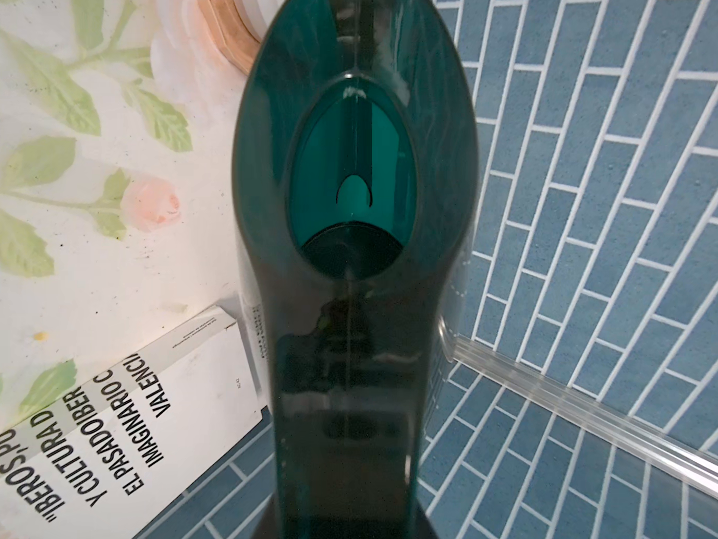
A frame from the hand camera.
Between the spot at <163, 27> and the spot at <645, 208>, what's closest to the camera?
spot at <163, 27>
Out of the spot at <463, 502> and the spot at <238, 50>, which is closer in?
spot at <238, 50>
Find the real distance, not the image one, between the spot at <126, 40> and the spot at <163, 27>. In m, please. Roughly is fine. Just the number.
0.03
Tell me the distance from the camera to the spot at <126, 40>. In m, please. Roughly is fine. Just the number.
0.25
